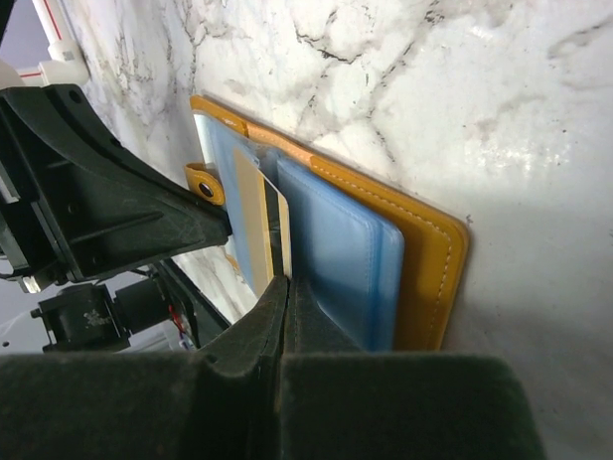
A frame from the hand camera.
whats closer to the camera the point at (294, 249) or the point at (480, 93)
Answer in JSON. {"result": "point at (480, 93)"}
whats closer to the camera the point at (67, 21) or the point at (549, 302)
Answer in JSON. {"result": "point at (549, 302)"}
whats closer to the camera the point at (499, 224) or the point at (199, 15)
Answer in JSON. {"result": "point at (499, 224)"}
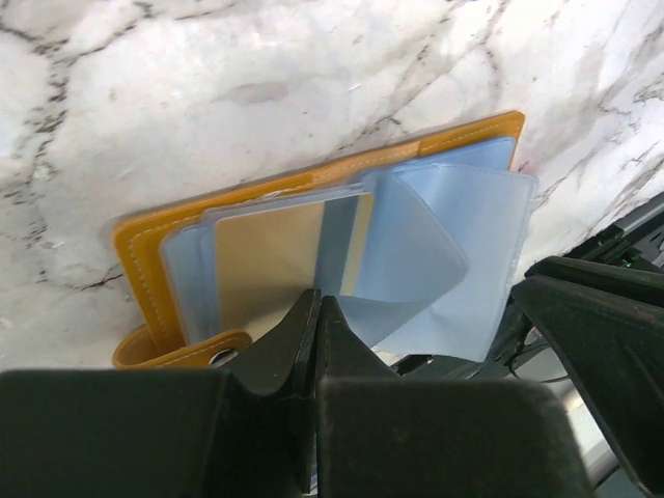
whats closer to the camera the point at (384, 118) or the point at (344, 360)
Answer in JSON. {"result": "point at (344, 360)"}
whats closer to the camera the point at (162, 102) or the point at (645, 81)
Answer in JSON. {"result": "point at (162, 102)"}
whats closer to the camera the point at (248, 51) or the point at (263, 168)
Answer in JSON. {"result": "point at (248, 51)"}
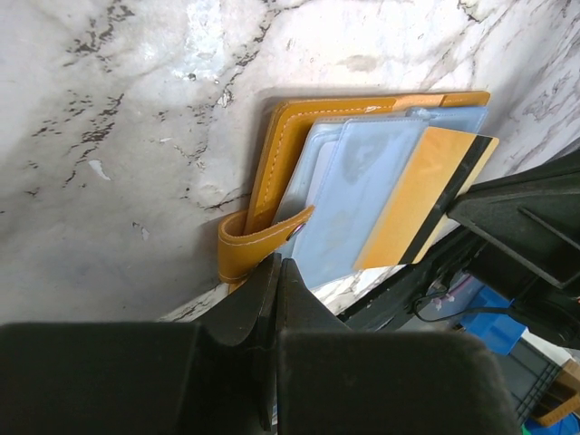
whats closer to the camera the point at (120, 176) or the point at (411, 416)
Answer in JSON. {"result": "point at (411, 416)"}
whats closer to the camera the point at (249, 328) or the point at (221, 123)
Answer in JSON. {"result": "point at (249, 328)"}
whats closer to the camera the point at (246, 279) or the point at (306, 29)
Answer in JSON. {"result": "point at (306, 29)"}
